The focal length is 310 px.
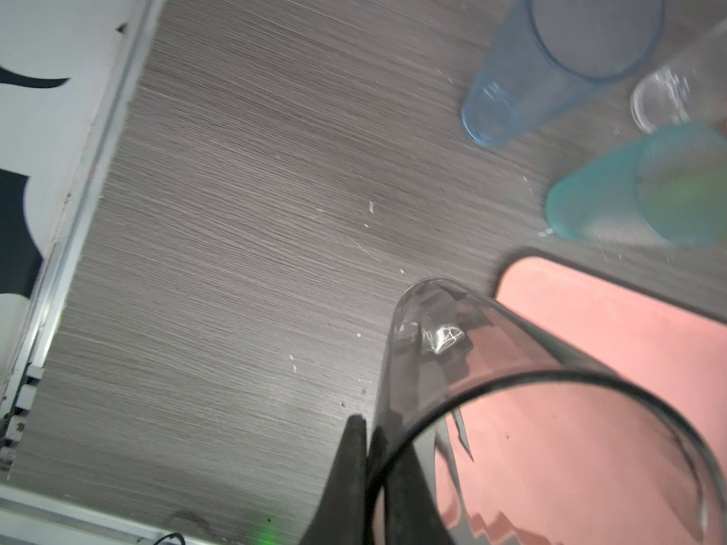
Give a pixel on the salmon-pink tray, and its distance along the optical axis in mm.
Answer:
(643,339), 319 mm

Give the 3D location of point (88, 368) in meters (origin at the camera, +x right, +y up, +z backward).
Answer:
(-0.260, -0.084, -0.301)

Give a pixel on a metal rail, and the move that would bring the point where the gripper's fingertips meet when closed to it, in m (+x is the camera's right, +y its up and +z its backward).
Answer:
(62, 245), offset (-0.314, 0.073, -0.229)

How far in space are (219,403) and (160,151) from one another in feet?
0.772

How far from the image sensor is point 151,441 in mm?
305

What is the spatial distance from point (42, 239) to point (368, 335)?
0.359m

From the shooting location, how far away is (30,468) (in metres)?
0.303

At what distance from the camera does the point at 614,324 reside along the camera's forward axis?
31.7 cm

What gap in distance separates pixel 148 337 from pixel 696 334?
57.0 cm

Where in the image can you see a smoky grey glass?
[515, 373]

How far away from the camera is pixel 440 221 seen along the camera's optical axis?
307mm

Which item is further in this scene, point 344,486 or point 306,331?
point 306,331

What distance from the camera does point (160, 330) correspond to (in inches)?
11.89

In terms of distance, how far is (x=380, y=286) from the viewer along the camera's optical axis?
30.7 cm

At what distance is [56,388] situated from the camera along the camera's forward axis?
0.301 meters

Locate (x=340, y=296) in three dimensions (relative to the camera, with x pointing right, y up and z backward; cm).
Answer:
(-2.2, -2.2, -30.6)

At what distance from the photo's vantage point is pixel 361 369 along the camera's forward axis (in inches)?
12.20

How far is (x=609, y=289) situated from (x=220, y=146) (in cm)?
42.1

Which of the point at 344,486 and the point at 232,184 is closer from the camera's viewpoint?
the point at 344,486
